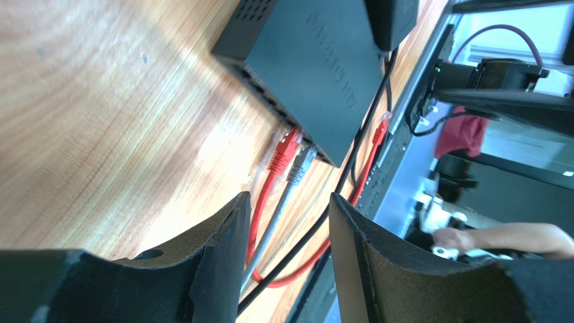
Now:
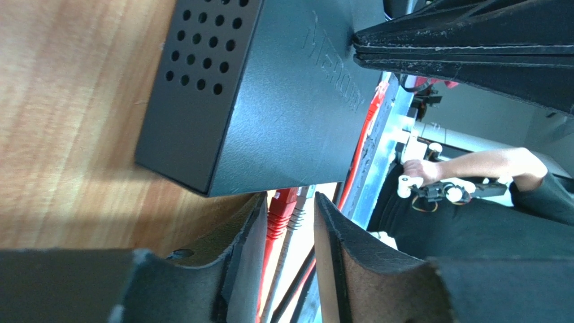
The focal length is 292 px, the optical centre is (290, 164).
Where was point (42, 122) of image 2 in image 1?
[188, 29]
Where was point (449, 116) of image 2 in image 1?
[487, 203]
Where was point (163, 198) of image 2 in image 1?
[220, 100]
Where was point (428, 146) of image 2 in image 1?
[452, 214]
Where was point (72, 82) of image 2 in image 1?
[202, 18]
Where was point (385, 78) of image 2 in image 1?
[394, 120]
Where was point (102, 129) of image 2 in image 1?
[206, 44]
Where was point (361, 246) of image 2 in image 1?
on the gripper
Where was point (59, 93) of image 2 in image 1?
[197, 20]
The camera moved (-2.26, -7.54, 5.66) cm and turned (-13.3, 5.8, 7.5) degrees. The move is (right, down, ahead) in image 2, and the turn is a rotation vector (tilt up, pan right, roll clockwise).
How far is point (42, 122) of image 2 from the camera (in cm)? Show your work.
Same point in image 1: (188, 29)
Lens distortion: small
With the camera's turn undone = (188, 29) rotated by (13.3, -5.8, -7.5) degrees = (109, -54)
Shift in y = -54 - 122 = -176 px
Pixels from centre = -54 - 164 = -218 px
Depth = (focal length * move down - pixels from centre * move ahead) / shift = (292 * (-7.54) - (-218) * 5.66) / (-176) = (-2201.68 - (-1233.88)) / (-176) = -967.8 / (-176) = 5.5 cm
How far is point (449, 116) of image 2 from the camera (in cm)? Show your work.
Same point in image 1: (487, 203)
Lens distortion: small
With the camera's turn undone = (487, 203) rotated by (13.3, -5.8, -7.5) degrees = (446, 112)
Shift in y = 112 - 116 = -4 px, too small to triangulate
Depth by eye ~ 427.4 cm
